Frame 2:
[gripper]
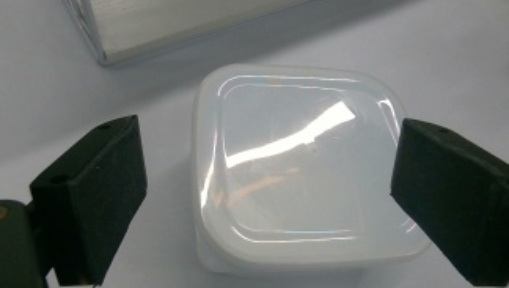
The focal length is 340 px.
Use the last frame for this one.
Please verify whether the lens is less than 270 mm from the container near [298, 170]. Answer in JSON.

{"estimate": true}

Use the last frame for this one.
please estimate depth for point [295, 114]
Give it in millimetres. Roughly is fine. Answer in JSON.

{"estimate_mm": 188}

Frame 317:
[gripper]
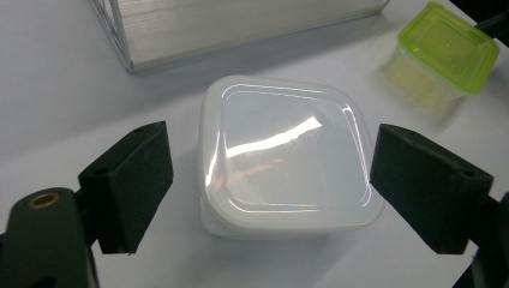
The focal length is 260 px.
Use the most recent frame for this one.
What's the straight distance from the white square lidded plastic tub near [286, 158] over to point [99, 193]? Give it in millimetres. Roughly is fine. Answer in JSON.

{"estimate_mm": 120}

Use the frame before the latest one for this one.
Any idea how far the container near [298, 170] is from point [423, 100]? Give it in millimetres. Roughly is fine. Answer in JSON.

{"estimate_mm": 191}

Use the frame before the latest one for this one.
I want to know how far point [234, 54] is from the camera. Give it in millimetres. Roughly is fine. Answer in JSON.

{"estimate_mm": 287}

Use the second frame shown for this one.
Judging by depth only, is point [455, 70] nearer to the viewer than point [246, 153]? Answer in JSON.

{"estimate": false}

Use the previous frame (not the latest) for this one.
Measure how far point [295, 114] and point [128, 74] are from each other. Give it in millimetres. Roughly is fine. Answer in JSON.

{"estimate_mm": 142}

